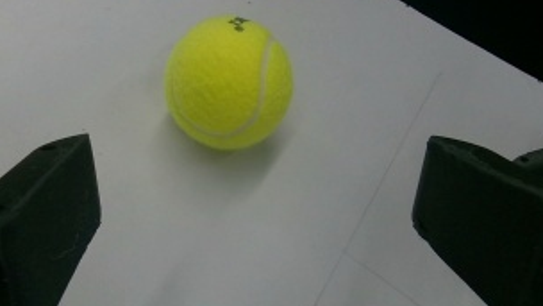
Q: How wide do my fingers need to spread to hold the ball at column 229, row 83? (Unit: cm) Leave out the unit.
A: 6.3
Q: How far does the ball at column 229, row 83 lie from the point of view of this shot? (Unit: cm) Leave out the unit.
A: 17.4
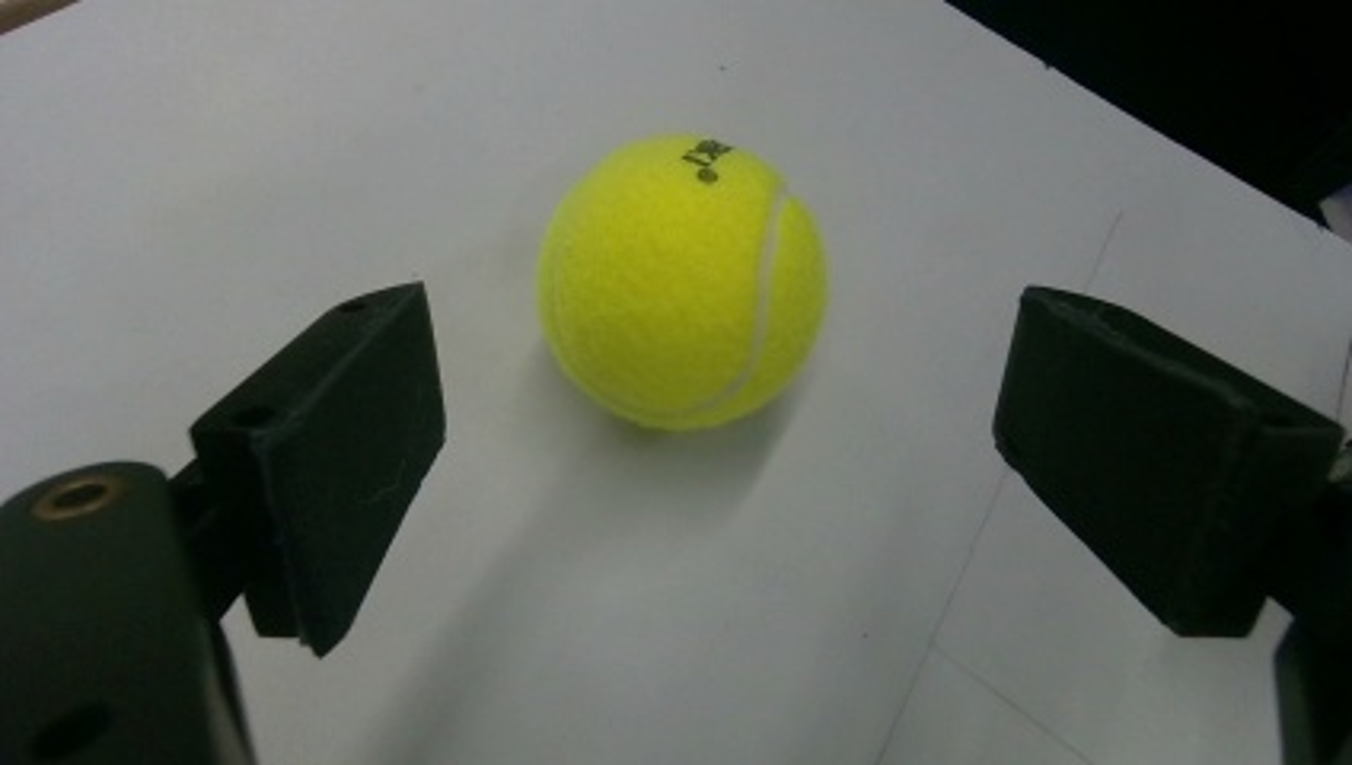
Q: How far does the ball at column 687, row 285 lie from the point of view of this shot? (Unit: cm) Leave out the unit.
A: 13.3
